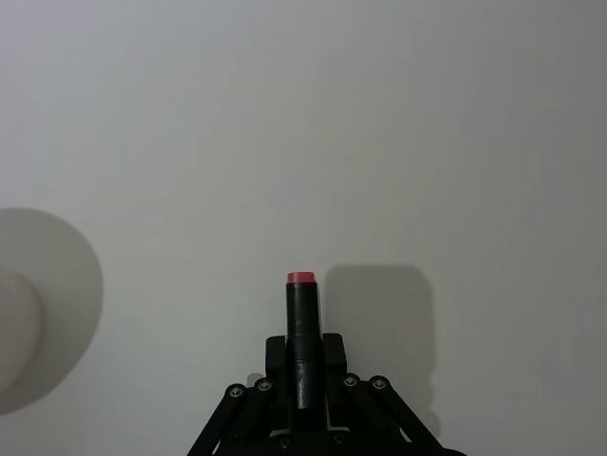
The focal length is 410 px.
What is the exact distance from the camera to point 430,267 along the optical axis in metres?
0.204

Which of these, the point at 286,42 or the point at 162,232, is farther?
the point at 286,42

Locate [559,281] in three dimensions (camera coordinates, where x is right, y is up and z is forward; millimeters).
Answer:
(126, -27, 205)

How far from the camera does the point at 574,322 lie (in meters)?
0.199

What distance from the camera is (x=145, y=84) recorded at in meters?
0.227

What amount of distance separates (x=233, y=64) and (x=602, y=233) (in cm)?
21.7

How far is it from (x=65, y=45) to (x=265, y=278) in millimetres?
181

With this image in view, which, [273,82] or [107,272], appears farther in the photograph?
[273,82]

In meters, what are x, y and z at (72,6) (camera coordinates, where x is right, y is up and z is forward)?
(-0.139, 0.133, 0.241)

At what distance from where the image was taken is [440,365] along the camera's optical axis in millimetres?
191

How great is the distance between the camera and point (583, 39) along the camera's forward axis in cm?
24.6

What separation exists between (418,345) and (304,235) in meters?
0.075

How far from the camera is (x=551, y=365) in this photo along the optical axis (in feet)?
0.634

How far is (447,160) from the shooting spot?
0.220 meters

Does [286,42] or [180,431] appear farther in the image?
[286,42]

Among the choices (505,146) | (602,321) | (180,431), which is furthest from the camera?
(505,146)

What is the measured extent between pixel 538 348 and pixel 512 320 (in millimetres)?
17

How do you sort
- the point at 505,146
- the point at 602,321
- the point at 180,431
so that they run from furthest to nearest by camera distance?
the point at 505,146
the point at 602,321
the point at 180,431

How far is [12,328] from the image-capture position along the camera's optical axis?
0.170 m

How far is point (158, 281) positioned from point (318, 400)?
0.096m

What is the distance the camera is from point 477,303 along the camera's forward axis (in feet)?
0.655

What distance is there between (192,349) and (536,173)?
0.197 metres

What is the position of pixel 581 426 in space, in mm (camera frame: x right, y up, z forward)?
(125, -89, 187)
